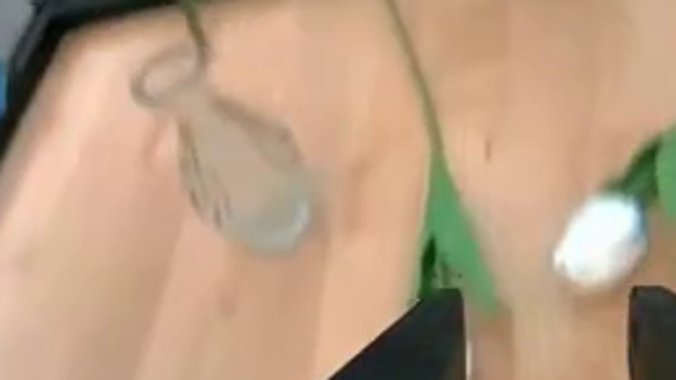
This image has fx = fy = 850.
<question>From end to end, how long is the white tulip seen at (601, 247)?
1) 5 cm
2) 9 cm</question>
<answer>1) 5 cm</answer>
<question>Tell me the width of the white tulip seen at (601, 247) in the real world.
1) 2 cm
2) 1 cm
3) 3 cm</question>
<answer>3) 3 cm</answer>
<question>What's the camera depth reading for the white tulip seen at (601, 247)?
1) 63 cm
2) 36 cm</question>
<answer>2) 36 cm</answer>
